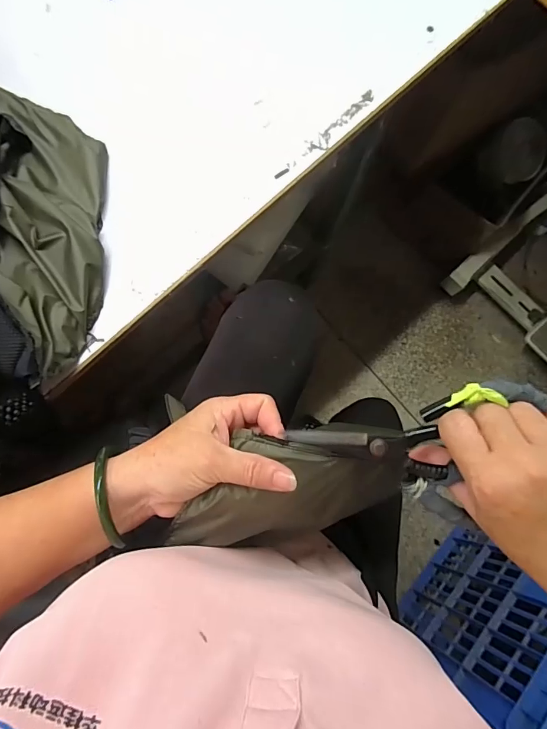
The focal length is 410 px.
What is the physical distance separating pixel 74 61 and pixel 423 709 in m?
0.686

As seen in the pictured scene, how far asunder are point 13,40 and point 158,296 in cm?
35.3

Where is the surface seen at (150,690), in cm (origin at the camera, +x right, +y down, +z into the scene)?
(-6.2, 16.3, 19.6)

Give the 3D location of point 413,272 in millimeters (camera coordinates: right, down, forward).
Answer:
(391, -257, 1195)

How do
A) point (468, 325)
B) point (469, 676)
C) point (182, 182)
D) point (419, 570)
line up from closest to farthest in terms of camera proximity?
point (182, 182) < point (469, 676) < point (419, 570) < point (468, 325)

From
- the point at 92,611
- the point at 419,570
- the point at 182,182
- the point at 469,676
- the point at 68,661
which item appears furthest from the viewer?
the point at 419,570

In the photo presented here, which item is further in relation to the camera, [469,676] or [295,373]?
[469,676]

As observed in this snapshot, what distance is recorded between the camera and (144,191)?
464 mm

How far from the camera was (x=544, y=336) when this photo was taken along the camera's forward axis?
1186mm

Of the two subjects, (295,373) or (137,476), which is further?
(295,373)

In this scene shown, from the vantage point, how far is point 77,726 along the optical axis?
0.177 m

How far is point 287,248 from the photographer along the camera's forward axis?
84.1cm

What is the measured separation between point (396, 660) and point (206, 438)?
0.185 meters

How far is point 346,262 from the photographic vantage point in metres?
1.217

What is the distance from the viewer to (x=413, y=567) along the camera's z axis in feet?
3.691

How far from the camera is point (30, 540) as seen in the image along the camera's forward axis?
264 millimetres

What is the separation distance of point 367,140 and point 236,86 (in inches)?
9.48

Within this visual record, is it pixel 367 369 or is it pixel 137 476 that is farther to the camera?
pixel 367 369

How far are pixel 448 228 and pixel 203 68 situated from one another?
81.9cm

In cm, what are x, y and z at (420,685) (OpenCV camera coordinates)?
(8.7, 19.3, 24.6)

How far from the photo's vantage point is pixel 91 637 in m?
0.211

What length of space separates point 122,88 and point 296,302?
0.325 meters

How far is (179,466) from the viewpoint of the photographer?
26.9 centimetres
